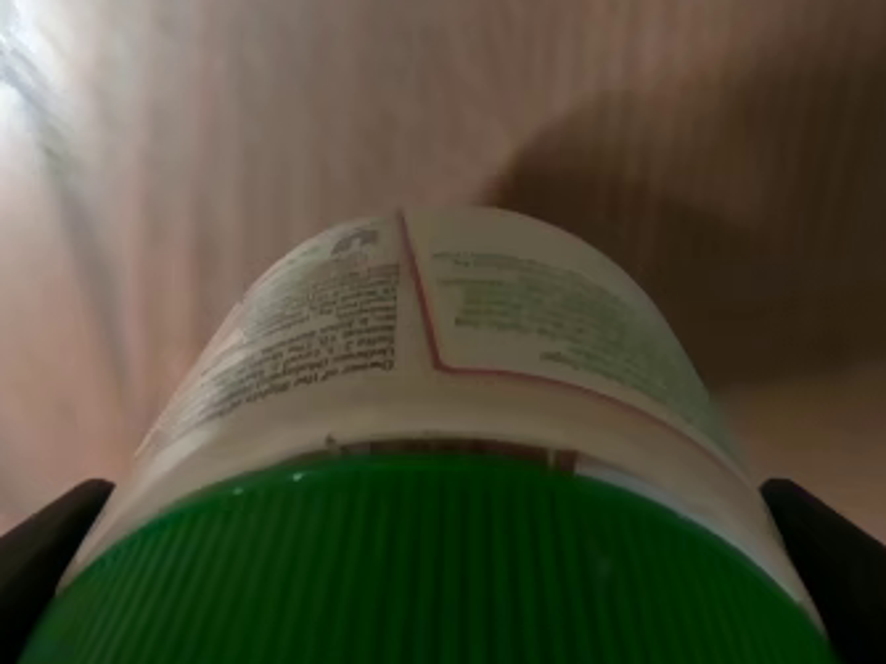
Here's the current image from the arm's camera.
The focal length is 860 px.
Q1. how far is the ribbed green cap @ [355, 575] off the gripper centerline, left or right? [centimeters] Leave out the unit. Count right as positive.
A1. -0.3

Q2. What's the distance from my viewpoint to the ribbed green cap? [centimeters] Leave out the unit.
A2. 5.5

